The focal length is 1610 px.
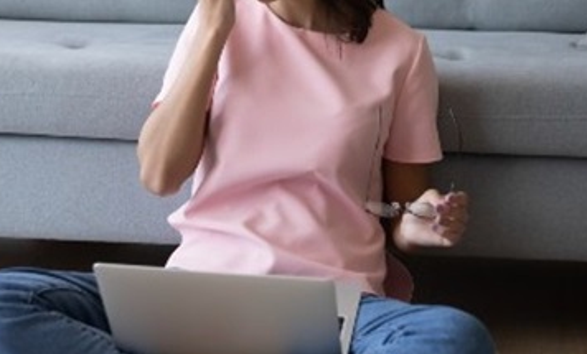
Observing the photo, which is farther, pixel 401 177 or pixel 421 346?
pixel 401 177

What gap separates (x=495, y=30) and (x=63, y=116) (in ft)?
3.05

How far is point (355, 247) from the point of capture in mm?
2151

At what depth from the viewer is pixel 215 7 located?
2.11 m

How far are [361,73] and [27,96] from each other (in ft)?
1.93

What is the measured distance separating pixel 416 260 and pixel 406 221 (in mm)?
916

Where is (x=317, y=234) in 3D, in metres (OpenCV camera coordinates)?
(0.03, 0.08, 2.12)

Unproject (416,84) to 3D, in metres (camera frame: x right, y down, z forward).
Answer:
(0.17, -0.13, 2.22)

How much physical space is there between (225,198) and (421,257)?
986 mm

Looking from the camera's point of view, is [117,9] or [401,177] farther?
[117,9]

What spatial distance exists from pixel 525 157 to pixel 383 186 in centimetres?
31

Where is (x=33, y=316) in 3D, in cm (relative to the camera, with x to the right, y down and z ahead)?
(-32, 17, 199)

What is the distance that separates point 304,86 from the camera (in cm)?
217

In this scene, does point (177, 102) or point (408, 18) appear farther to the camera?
point (408, 18)

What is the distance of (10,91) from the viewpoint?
2496 mm

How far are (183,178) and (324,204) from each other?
190 millimetres

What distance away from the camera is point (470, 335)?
1944 millimetres

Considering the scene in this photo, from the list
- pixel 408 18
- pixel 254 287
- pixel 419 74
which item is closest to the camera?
pixel 254 287

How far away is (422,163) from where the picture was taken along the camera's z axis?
225cm

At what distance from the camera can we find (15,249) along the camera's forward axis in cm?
312

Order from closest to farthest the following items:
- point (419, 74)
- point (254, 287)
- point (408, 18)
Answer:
point (254, 287), point (419, 74), point (408, 18)

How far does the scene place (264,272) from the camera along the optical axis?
208cm

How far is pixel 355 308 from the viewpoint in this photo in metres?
2.04
